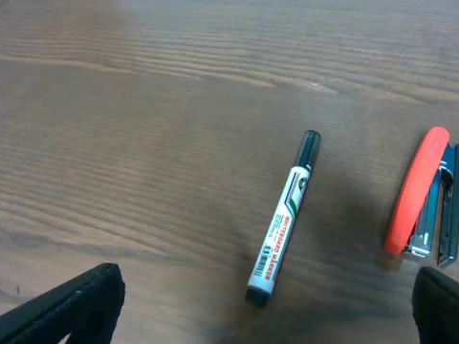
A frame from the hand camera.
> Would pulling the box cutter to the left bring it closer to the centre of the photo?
yes
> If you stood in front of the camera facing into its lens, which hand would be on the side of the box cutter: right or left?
left
